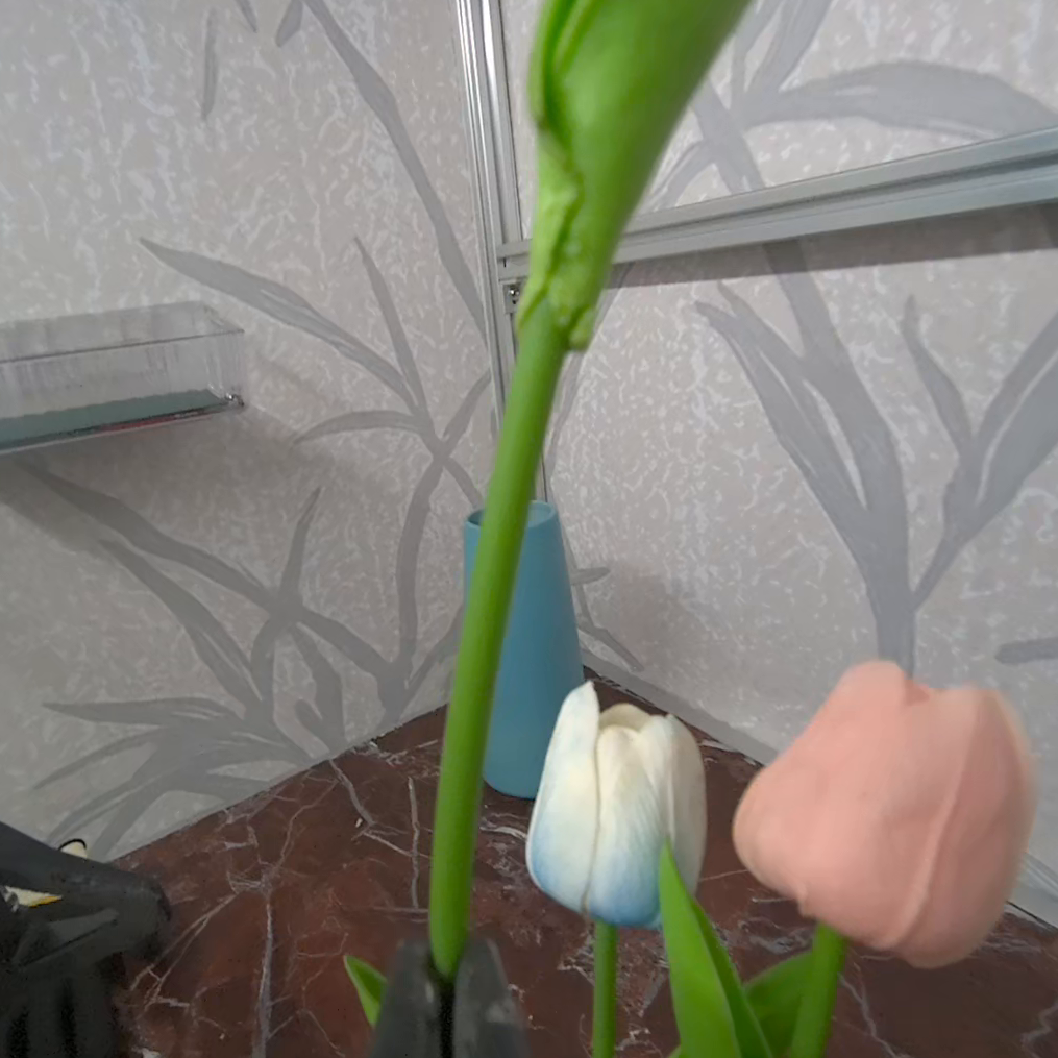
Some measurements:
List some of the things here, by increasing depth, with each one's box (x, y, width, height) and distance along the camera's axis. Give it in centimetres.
- pink tulip: [734, 662, 302, 305]; 10.3 cm
- white blue tulip: [526, 683, 180, 244]; 13.8 cm

